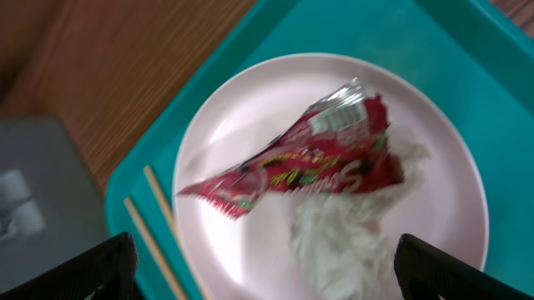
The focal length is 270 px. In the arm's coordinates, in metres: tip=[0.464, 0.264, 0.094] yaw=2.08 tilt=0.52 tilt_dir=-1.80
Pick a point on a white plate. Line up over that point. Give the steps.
White plate: at (244, 266)
Spot straight below the gripper: (316, 193)
Gap right in the picture ≈ -0.053 m
Gap up in the picture ≈ -0.060 m
Picture right, in the arm's axes = (cos(yaw), sin(yaw)) = (cos(2.08), sin(2.08)) = (-0.487, 0.873)
Picture up, in the arm's axes = (-sin(yaw), cos(yaw)) = (-0.873, -0.487)
Move = gap right * picture right + gap up * picture up = -0.053 * (-0.487, 0.873) + (-0.060) * (-0.873, -0.487) = (0.078, -0.017) m
New position = tip + move = (0.464, 0.264) + (0.078, -0.017) = (0.542, 0.247) m
Distance to move = sqrt(0.078^2 + (-0.017)^2) = 0.080 m
Lined up before moving (within 0.02 m)? 0.080 >= 0.02, so no
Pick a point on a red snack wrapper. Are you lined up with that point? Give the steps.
Red snack wrapper: at (329, 157)
Spot straight below the gripper: (316, 193)
Gap right in the picture ≈ 0.012 m
Gap up in the picture ≈ 0.027 m
Picture right, in the arm's axes = (cos(yaw), sin(yaw)) = (cos(2.08), sin(2.08)) = (-0.487, 0.873)
Picture up, in the arm's axes = (-sin(yaw), cos(yaw)) = (-0.873, -0.487)
Move = gap right * picture right + gap up * picture up = 0.012 * (-0.487, 0.873) + 0.027 * (-0.873, -0.487) = (-0.029, -0.003) m
New position = tip + move = (0.464, 0.264) + (-0.029, -0.003) = (0.435, 0.261) m
Distance to move = sqrt((-0.029)^2 + (-0.003)^2) = 0.029 m
Lined up (within 0.02 m)? 0.029 >= 0.02, so no
